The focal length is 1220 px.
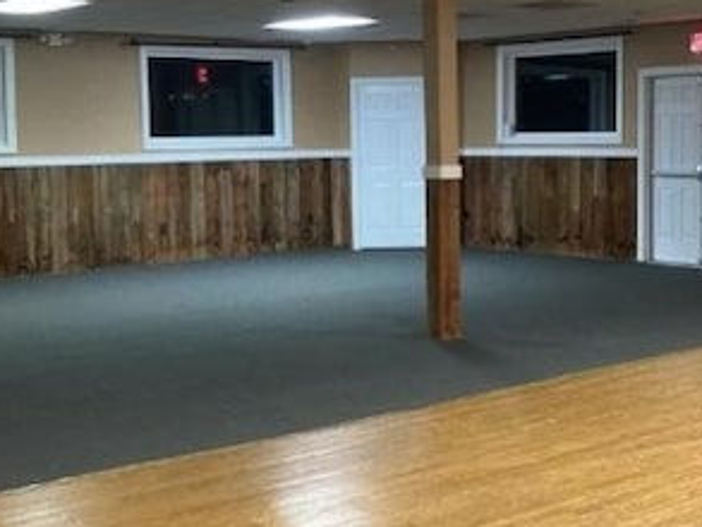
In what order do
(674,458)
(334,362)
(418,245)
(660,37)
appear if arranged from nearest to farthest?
(674,458) < (334,362) < (660,37) < (418,245)

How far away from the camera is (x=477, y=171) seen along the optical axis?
45.9ft

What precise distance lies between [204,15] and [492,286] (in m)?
3.53

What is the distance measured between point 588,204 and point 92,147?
516 centimetres

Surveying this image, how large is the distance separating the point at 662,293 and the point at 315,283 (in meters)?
3.06

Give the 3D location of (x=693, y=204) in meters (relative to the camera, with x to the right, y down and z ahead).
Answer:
(3.37, -0.57, 11.74)

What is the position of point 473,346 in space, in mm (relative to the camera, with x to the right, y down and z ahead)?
(770, 519, 7665)

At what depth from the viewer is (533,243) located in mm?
13380

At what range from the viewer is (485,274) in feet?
37.7

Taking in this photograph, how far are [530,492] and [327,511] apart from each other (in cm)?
77

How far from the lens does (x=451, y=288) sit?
7923mm

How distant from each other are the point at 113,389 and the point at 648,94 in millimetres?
7280

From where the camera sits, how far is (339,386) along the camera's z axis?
653 centimetres

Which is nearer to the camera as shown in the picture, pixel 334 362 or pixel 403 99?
pixel 334 362

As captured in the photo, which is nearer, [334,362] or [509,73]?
[334,362]

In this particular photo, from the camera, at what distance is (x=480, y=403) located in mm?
6058

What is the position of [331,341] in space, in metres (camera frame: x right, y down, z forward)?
(-0.12, 0.50, 7.90)

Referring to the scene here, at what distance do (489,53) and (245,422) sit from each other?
8713 millimetres

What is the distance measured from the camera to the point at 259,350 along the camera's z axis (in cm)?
765

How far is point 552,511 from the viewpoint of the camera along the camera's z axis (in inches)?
170

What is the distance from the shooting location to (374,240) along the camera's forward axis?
1418 cm

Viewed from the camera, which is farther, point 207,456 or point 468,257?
point 468,257

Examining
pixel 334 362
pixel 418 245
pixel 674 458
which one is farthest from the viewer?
pixel 418 245
